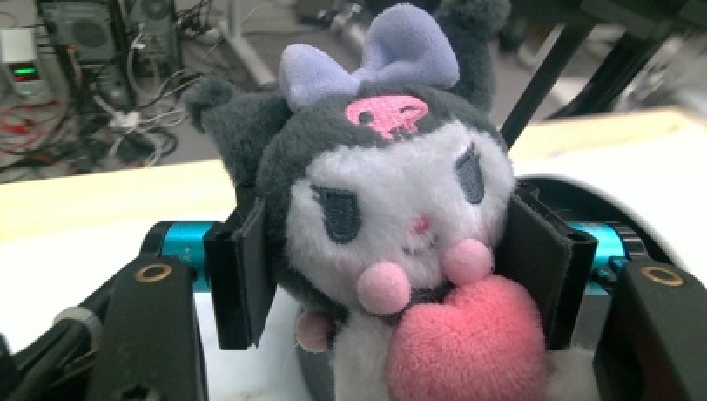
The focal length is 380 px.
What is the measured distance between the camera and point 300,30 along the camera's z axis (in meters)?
1.840

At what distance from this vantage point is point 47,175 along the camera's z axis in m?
1.014

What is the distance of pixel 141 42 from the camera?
1257 millimetres

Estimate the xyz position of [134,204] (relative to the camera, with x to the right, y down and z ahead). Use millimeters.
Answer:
(-155, 3, 265)

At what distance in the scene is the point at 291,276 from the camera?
0.091 meters

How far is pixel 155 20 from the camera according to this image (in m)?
1.250

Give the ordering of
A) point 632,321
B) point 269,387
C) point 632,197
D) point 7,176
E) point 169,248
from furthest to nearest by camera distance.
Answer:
point 7,176 → point 632,197 → point 269,387 → point 169,248 → point 632,321

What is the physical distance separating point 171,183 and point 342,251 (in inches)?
10.01

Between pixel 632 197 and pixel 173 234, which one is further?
pixel 632 197

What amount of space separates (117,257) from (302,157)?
0.209 meters

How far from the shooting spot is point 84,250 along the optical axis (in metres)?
0.235

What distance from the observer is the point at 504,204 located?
0.293 ft

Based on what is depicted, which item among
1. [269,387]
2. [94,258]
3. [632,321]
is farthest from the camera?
[94,258]

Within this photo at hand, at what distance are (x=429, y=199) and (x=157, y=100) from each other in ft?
4.709

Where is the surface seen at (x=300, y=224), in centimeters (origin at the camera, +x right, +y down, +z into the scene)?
(-1.2, 0.5, 8.5)

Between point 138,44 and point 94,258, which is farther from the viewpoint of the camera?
point 138,44

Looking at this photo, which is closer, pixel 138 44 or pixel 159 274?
pixel 159 274

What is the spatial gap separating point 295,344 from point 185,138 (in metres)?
1.137

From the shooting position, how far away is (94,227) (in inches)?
9.72

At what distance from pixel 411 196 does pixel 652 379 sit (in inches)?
1.90

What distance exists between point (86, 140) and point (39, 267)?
43.49 inches

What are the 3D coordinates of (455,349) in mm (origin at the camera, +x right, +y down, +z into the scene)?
(18, 27, 68)

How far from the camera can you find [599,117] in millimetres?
528
